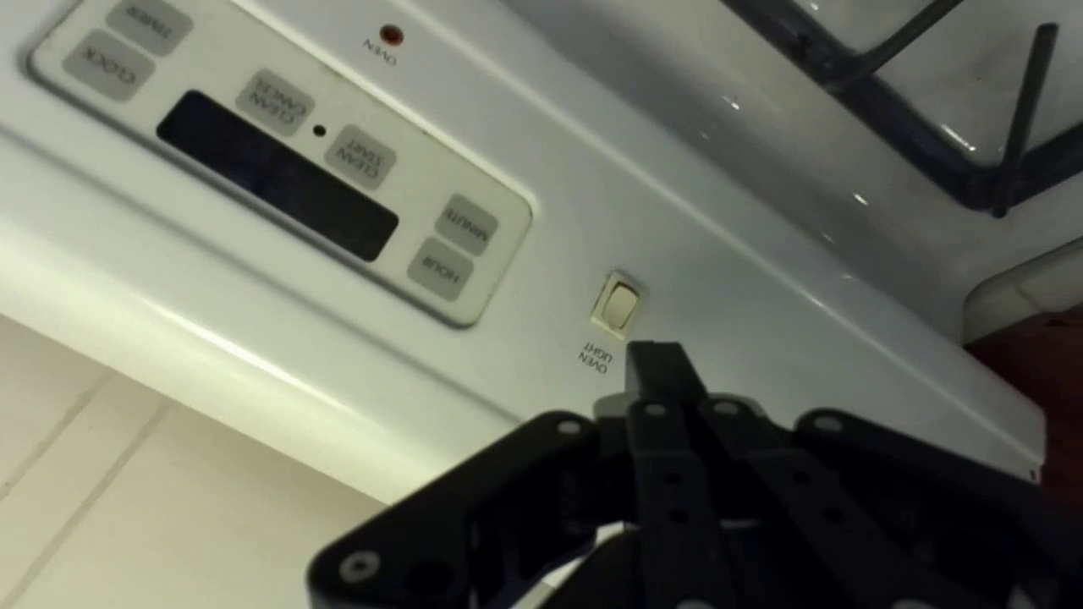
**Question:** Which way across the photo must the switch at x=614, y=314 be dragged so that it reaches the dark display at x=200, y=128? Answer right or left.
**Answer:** left

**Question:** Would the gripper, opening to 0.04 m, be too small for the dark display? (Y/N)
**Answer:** N

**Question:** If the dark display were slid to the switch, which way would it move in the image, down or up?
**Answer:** down

